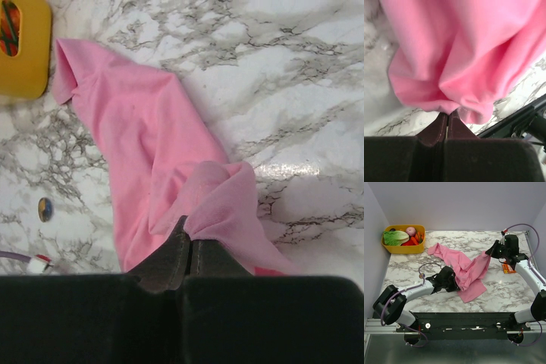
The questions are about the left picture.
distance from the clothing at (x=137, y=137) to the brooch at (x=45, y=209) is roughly 261 millimetres
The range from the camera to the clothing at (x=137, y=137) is 389 millimetres.
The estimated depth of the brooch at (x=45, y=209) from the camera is 542 millimetres.
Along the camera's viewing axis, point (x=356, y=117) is 262 millimetres out.
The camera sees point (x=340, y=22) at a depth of 271 millimetres.
